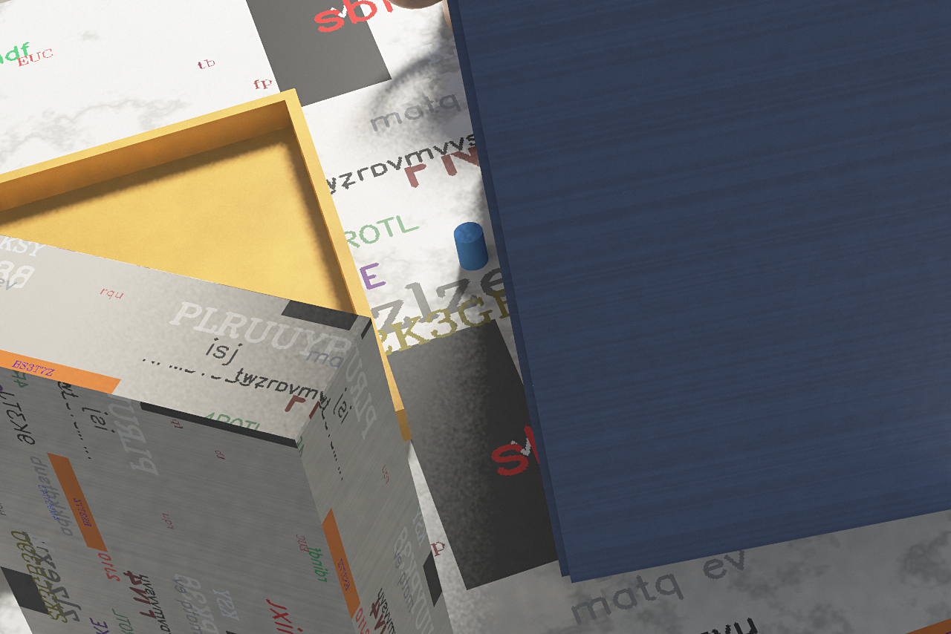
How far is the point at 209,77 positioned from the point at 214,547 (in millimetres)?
445

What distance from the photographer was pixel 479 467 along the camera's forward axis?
3.455ft

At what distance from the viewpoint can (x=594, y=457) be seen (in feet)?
3.106

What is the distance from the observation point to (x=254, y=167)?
1.204 meters

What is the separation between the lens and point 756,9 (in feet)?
2.603

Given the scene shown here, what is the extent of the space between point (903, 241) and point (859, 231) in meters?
0.019

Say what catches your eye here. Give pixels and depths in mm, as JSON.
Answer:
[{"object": "cap", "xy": [470, 246], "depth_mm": 1123}]

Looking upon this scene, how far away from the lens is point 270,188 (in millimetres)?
1191

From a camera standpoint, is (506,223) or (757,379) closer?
(506,223)

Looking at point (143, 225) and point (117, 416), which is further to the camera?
point (143, 225)

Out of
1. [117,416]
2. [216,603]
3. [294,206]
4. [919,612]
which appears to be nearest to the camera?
[117,416]

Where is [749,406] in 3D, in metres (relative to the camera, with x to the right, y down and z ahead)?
(0.107, 0.035, 0.937)

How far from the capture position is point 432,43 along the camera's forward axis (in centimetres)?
125.4

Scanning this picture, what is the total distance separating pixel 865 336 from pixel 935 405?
2.19 inches

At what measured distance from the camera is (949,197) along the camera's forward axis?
34.19 inches

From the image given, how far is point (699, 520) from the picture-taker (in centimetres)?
98.4

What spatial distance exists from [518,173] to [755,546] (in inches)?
9.64

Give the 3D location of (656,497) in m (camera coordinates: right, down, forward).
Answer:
(0.073, 0.073, 0.969)
